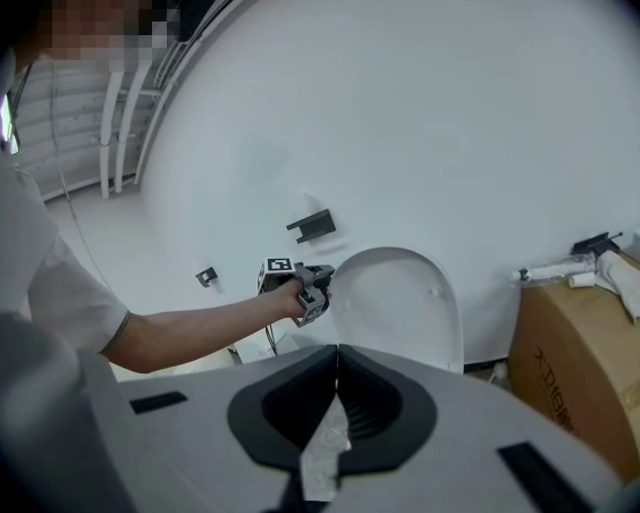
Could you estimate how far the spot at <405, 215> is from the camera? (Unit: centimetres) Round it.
I'd say 57 cm.
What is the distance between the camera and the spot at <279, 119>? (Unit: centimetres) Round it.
The depth is 62 cm.
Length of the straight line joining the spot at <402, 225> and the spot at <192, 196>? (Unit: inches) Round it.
It's about 54 in.
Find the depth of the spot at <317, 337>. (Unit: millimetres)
Close to 1045 mm.
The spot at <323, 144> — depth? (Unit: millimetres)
Looks like 596 mm.
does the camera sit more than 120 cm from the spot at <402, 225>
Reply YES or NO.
NO
